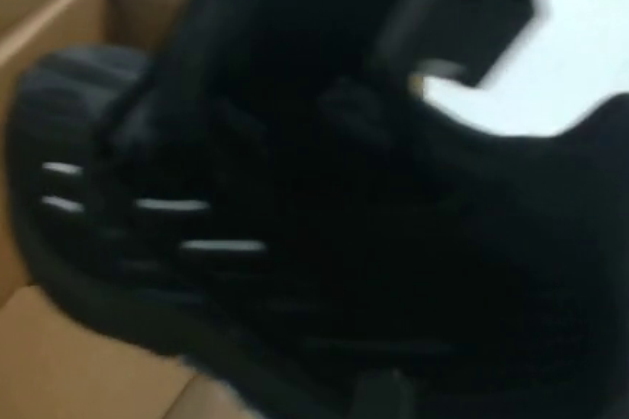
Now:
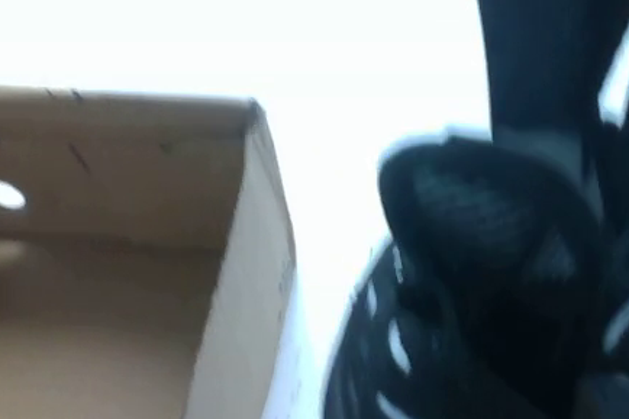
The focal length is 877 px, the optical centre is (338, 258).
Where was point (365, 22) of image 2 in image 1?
[553, 17]
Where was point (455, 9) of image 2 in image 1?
out of view
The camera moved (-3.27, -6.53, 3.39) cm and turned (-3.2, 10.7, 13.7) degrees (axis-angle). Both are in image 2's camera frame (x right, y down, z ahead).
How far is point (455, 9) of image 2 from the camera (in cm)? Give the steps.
Match in image 1: out of view, so can't triangulate
Depth ≈ 61.8 cm
